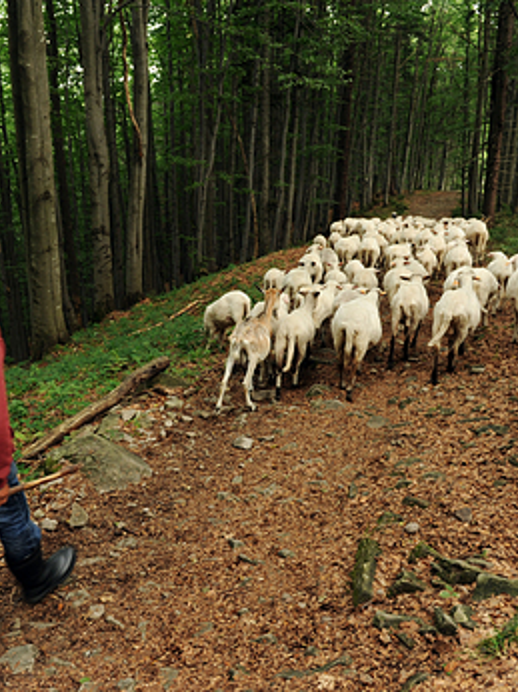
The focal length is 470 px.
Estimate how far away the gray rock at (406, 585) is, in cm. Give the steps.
Endpoints: (386, 593), (426, 584)
Actual span ≈ 30.2 cm
Span in the image = √((426 - 386)² + (593 - 584)²) = 41 px
Distance = focal length · actual span / span in the image = 470 · 30.2 / 41 = 346.2 cm
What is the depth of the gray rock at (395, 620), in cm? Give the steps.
Endpoints: (373, 616), (423, 624)
Actual span ≈ 34.8 cm
Span in the image = √((423 - 373)² + (624 - 616)²) = 51 px
Distance = focal length · actual span / span in the image = 470 · 34.8 / 51 = 320.7 cm
